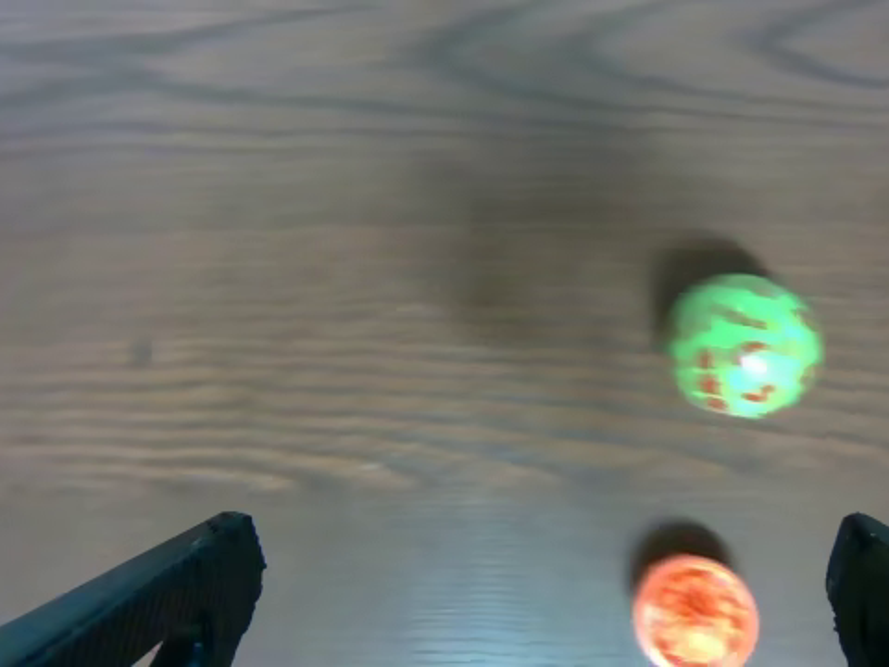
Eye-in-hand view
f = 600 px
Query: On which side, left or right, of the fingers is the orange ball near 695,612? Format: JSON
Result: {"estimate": "right"}
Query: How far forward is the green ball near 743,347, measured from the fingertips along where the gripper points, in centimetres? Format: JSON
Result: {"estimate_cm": 15.3}
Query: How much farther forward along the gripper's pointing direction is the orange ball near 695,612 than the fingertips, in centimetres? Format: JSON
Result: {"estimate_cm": 11.4}
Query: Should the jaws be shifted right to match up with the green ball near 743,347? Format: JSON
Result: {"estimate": true}
